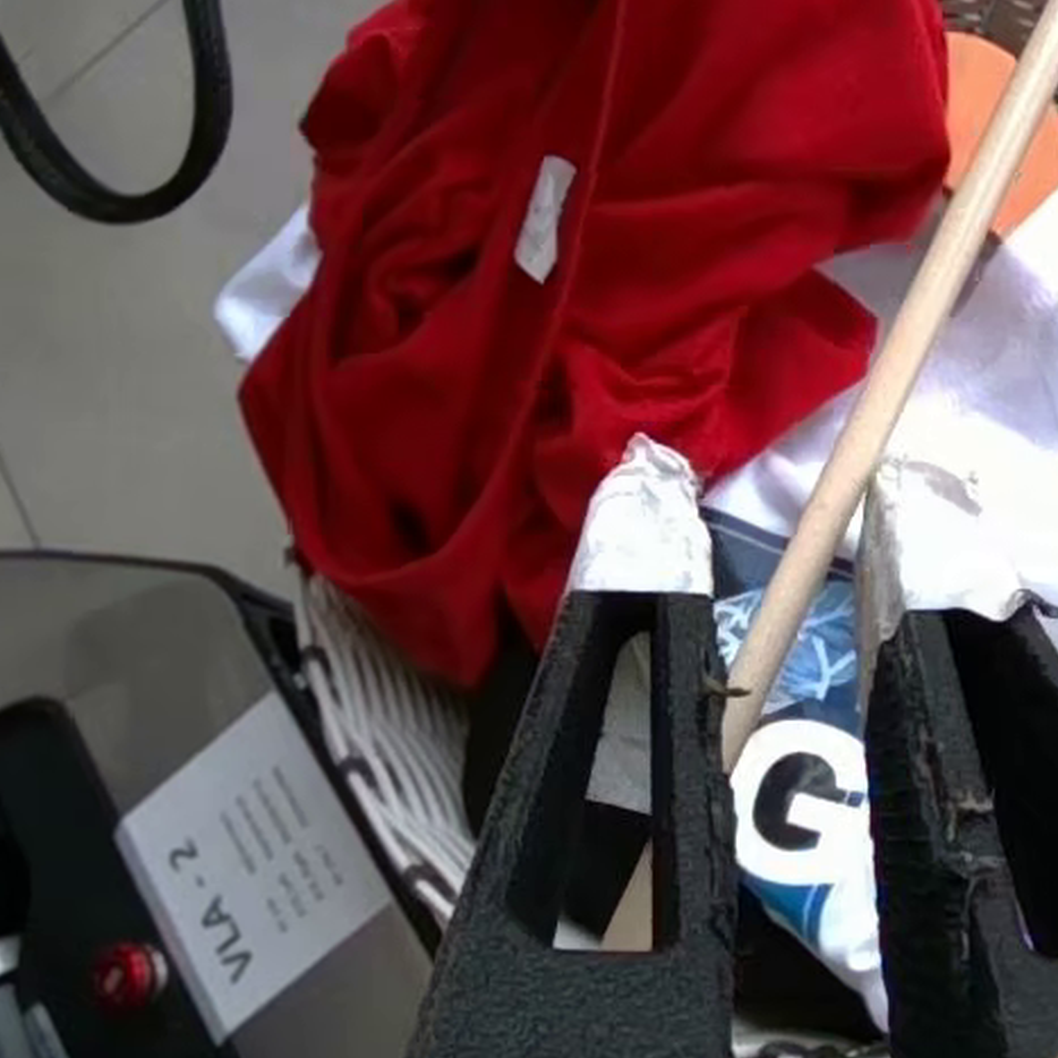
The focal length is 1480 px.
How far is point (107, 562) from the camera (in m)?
0.638
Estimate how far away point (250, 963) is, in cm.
56.2
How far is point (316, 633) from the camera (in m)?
0.488
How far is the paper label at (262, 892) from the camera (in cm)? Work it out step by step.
True size ~ 9.9 cm
Edges: (191, 759), (305, 973)
Apparent size = sqrt((305 - 191)**2 + (973 - 759)**2) = 242 px
Distance = focal length * true size / apparent size = 1480 * 9.9 / 242 = 60.5 cm
